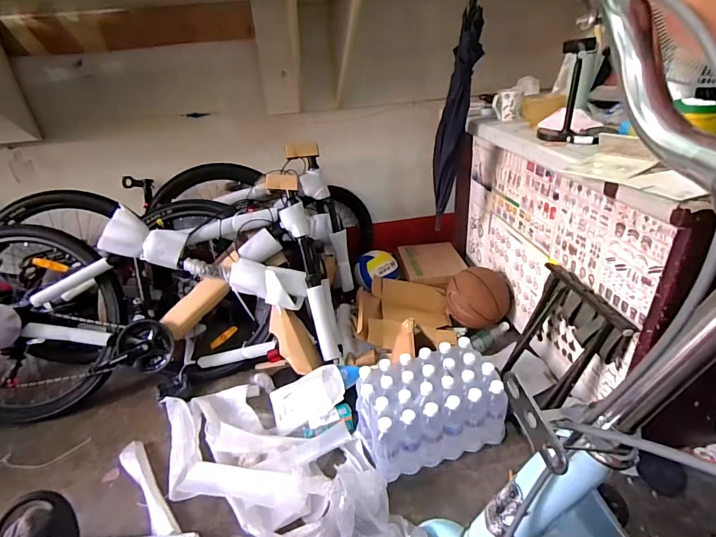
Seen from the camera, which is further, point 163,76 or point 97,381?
point 163,76

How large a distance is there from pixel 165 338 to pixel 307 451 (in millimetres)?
606

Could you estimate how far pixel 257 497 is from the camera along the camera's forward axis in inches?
38.79

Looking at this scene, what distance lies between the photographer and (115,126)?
5.365 ft

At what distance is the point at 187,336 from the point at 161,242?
1.105 feet

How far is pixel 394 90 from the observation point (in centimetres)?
176.0

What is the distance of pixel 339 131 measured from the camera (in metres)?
1.863

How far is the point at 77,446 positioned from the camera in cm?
121.4

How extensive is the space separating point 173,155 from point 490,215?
134.9 centimetres

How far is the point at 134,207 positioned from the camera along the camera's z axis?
63.38 inches

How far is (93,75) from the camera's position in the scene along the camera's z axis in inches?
61.35

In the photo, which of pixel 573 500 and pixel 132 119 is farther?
pixel 132 119

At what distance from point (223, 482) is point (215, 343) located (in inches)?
20.19

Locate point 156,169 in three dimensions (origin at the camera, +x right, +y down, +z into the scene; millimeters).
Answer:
(-846, -416, 1681)

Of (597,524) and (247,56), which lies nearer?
(597,524)

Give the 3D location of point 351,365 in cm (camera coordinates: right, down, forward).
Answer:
(-2.0, 33.7, 139.3)

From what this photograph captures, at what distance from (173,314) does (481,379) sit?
964 millimetres

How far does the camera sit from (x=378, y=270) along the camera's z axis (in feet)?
5.490

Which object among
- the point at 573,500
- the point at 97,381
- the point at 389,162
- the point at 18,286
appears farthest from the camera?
the point at 389,162

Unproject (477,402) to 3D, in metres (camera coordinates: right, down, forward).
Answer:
(0.306, 0.341, 1.019)

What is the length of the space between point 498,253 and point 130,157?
1.558 metres

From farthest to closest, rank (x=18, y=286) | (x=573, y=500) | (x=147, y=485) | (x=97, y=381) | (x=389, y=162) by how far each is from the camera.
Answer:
(x=389, y=162)
(x=18, y=286)
(x=97, y=381)
(x=147, y=485)
(x=573, y=500)

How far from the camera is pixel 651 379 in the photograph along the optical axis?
0.759 ft
